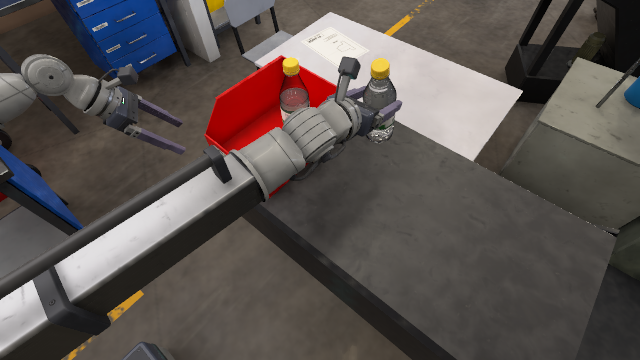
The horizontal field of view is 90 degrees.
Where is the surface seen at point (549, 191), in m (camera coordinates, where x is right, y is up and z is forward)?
(1.237, -0.062, 1.724)

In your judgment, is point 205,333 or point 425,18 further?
point 425,18

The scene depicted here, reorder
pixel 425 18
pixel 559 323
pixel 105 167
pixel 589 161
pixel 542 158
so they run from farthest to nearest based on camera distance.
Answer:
pixel 425 18, pixel 105 167, pixel 542 158, pixel 589 161, pixel 559 323

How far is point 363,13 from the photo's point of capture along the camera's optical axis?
127.22 inches

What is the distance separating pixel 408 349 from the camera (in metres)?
0.627

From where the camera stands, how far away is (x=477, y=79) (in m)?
1.470

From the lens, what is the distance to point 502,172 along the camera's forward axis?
1.846 metres

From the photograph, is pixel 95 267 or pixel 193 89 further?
pixel 193 89

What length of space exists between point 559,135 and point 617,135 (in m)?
0.225

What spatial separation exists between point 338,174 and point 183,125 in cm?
200.9

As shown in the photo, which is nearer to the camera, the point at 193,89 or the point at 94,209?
the point at 94,209

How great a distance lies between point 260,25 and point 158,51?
1.068 meters

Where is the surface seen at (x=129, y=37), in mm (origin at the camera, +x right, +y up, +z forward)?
(-1361, 1018, 2286)

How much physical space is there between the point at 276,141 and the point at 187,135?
2156 mm

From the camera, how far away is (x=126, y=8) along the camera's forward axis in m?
2.175

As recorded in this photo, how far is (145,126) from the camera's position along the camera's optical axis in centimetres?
239.3

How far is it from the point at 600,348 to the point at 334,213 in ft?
5.066

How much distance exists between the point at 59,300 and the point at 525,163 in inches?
77.06

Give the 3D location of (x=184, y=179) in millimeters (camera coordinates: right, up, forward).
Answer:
(-137, 1, 323)

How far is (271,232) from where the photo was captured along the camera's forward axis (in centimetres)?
74.2

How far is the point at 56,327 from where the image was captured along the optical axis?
0.945 ft

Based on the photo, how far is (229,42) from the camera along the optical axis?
2.993 meters

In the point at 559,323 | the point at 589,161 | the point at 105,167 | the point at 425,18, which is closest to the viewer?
the point at 559,323
